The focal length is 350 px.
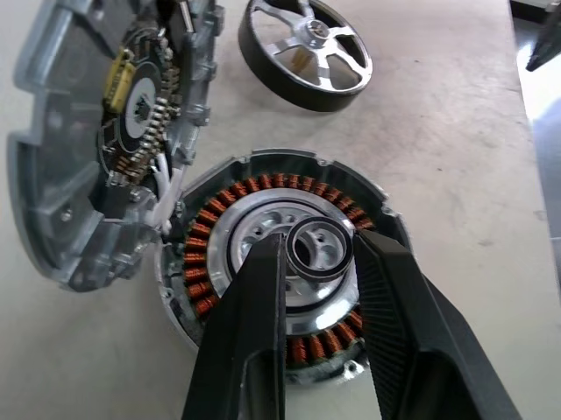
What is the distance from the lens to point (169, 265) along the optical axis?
129 mm

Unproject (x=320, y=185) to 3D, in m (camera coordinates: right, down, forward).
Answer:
(0.017, -0.013, 0.154)

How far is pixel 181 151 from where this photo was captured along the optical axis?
4.84 inches

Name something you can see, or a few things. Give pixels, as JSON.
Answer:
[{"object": "thin ring", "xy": [321, 248]}]

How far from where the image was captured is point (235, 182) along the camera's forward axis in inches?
5.97

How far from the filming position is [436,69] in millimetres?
280

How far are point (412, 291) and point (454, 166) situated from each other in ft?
0.620

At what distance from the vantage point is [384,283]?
0.229 ft

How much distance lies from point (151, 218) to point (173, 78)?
0.045 m

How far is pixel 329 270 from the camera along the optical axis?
11.4cm

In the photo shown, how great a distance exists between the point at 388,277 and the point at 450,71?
0.276 m

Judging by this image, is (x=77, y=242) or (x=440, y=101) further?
(x=440, y=101)

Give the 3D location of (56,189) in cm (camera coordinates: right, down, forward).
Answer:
(-4.2, -0.5, 6.3)

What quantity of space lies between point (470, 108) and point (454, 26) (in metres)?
0.115

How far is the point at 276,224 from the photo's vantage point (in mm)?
142

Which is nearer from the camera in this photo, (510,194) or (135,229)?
(135,229)

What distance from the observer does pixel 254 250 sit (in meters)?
0.087

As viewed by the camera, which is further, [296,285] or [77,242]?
[296,285]
